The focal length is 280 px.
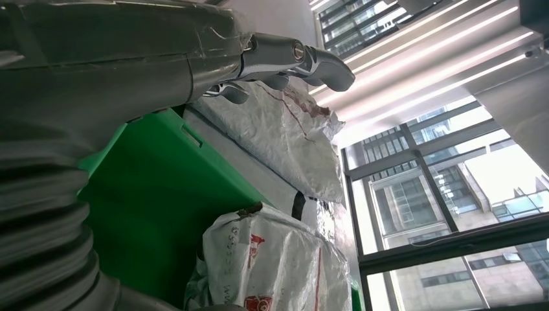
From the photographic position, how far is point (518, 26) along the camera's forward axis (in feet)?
10.346

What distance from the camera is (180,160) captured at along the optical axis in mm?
208

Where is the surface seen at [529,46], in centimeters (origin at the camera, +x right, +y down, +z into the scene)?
(288.2, -120.8, 313.3)

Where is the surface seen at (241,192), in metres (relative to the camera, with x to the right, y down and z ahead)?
(-0.028, 0.033, 0.234)

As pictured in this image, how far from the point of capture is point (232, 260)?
7.89 inches

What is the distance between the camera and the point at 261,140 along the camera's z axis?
0.384m

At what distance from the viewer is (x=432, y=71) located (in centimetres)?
350.7

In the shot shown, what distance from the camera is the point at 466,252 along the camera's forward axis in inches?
104.63

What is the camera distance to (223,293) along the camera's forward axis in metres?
0.196

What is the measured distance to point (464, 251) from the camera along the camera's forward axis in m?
2.664

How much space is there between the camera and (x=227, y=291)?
0.643ft

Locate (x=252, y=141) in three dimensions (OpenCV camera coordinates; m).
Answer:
(-0.030, -0.016, 0.379)
